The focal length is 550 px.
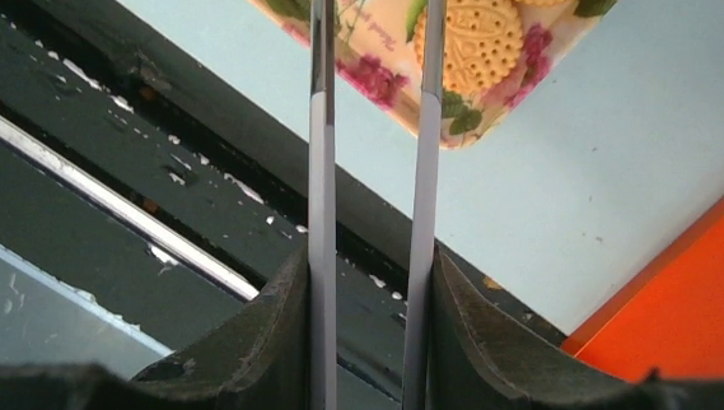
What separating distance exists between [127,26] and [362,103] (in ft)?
0.395

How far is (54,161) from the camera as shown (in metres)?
0.292

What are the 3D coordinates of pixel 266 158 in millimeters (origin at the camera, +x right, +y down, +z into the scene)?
(-51, -25, 294)

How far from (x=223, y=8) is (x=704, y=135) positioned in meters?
0.241

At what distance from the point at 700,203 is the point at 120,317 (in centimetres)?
33.1

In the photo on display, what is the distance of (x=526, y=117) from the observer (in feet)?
0.877

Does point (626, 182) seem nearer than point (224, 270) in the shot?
Yes

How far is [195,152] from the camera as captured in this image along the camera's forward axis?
287 mm

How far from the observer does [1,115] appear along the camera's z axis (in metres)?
0.286

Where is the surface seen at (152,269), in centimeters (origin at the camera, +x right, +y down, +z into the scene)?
(-11.9, 3.6, 31.4)

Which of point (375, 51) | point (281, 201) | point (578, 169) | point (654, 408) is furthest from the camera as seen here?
point (281, 201)

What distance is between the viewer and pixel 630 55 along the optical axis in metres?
0.251

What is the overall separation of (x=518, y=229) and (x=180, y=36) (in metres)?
0.198

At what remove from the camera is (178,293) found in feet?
1.048

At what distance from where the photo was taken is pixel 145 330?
33.3 cm

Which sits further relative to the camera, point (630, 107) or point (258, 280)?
point (258, 280)

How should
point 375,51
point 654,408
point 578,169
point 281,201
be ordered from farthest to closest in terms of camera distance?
1. point 281,201
2. point 578,169
3. point 375,51
4. point 654,408

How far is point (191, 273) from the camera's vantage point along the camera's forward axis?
1.028 ft

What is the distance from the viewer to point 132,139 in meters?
0.286

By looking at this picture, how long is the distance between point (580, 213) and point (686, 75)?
0.083 meters

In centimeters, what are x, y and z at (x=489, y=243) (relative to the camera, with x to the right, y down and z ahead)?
(7.0, 2.1, 29.8)

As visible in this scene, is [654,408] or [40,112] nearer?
[654,408]

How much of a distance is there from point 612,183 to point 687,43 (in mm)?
74
